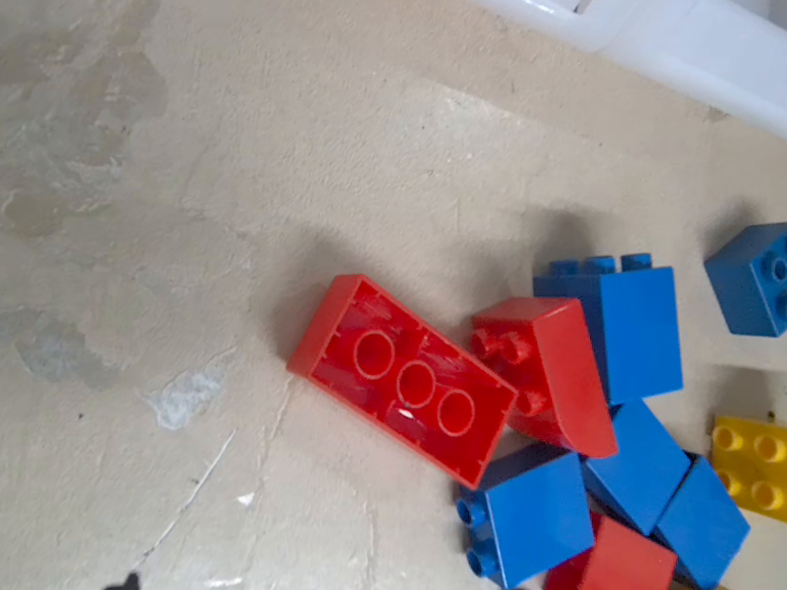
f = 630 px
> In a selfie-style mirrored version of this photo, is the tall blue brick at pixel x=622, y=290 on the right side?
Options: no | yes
no
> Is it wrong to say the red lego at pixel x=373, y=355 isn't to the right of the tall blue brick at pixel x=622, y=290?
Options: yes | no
no
